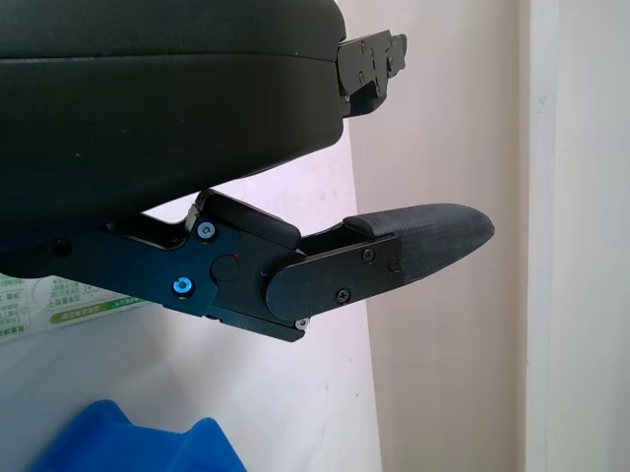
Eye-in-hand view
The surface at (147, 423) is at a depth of 217 mm.
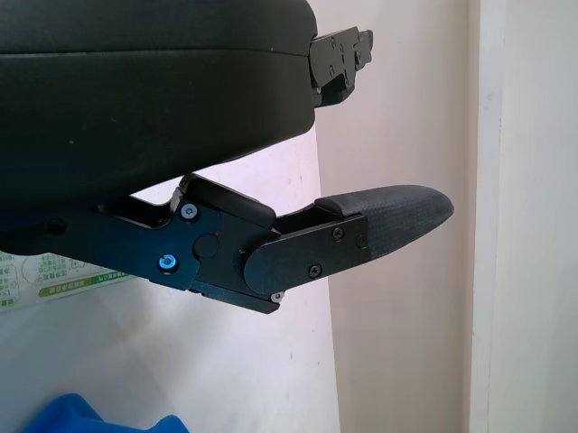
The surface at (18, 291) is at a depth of 139 mm.
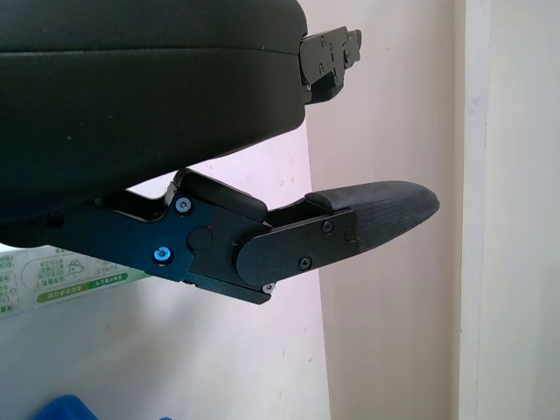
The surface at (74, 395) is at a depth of 182 mm.
